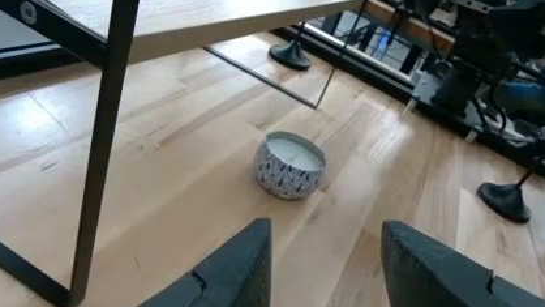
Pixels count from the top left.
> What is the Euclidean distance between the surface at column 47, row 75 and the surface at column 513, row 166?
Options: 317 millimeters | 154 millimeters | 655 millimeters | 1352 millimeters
655 millimeters
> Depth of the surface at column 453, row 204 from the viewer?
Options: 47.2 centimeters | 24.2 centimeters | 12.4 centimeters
47.2 centimeters
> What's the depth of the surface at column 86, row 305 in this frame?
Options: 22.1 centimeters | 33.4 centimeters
22.1 centimeters
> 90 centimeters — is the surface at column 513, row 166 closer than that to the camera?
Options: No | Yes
Yes
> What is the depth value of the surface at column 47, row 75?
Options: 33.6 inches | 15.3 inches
15.3 inches
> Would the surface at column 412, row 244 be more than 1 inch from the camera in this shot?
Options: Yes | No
Yes
